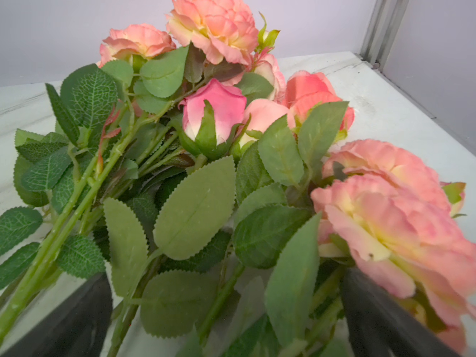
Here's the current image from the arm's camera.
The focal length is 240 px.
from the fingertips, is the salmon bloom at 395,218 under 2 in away Nope.
